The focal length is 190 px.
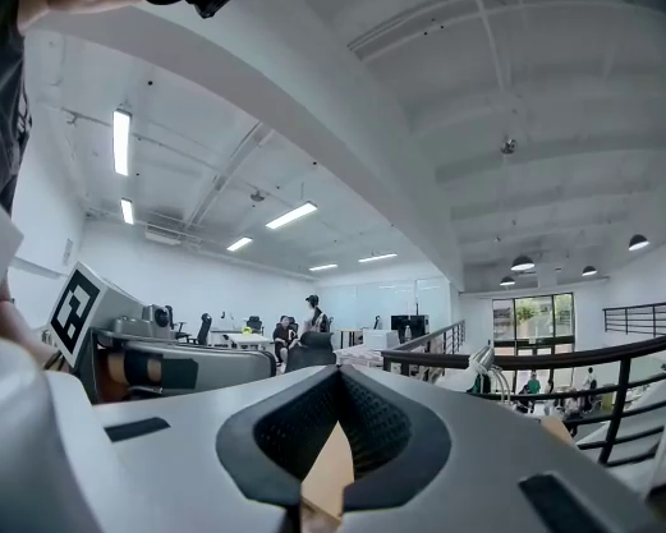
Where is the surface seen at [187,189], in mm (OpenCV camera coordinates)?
(-2972, -1582, 3338)

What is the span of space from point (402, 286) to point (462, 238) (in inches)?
91.36

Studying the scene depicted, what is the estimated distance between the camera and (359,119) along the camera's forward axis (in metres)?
1.19

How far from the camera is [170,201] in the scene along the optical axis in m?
3.64

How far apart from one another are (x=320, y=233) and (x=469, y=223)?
4166 millimetres

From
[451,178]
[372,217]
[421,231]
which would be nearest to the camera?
[421,231]

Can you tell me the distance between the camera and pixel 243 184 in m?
3.55

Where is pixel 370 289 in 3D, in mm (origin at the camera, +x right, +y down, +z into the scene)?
(1163, 722, 5957)

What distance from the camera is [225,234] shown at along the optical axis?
5687mm

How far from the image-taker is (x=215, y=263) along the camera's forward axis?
18.418 feet

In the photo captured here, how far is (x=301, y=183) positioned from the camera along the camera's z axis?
3.62 m

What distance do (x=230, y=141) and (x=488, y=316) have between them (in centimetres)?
877.9

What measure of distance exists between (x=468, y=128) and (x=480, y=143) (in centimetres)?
39.9

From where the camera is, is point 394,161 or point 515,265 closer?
point 394,161

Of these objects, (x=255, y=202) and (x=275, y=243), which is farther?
(x=275, y=243)

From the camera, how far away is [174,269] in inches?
184.92

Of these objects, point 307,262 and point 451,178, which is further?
point 307,262

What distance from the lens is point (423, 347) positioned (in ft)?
7.71

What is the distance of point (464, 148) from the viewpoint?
2.41m

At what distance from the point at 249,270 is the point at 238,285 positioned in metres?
0.67

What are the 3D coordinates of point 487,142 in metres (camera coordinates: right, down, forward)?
(2.307, -1.933, 2.159)

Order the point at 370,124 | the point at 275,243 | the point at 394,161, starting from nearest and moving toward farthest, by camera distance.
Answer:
the point at 370,124 < the point at 394,161 < the point at 275,243

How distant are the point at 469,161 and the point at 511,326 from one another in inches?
250.03
